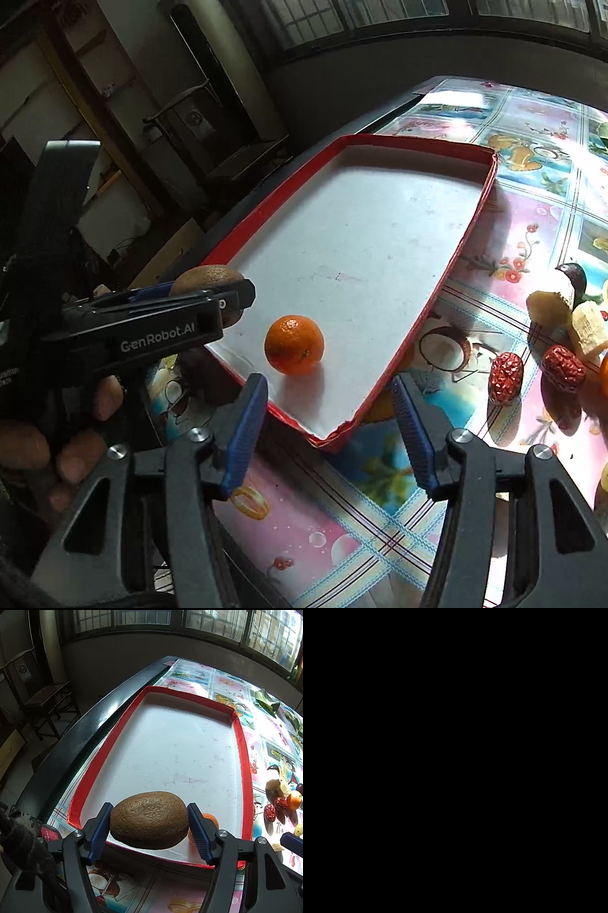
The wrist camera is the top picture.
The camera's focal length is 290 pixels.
Input: Need depth of the small orange at (294, 345) from the camera. [inches] Tell me briefly.
Output: Approximately 6.2in.
Input: Which has the larger depth value, the kiwi at (206, 276) or pixel (356, 512)? Tell me briefly.
Output: Farther: the kiwi at (206, 276)
Input: How much farther into the scene does pixel (217, 203) lie than pixel (466, 80), in inches? Tell me briefly.
Output: by 45.3in
Input: I need to know: is pixel (182, 361) over 14in from the camera? True or false?
Output: False
Input: What is the distance between the camera and pixel (293, 303), in inches? Tell me briefly.
Output: Pixel (293, 303) sits about 8.7in away.
Input: Pixel (429, 352) is how far from the camera, in inches? Tell me briefly.
Output: That's 6.2in.
Input: Find the distance between pixel (264, 386) and the camera. [inches] Tell me briefly.
Output: Its depth is about 4.3in.
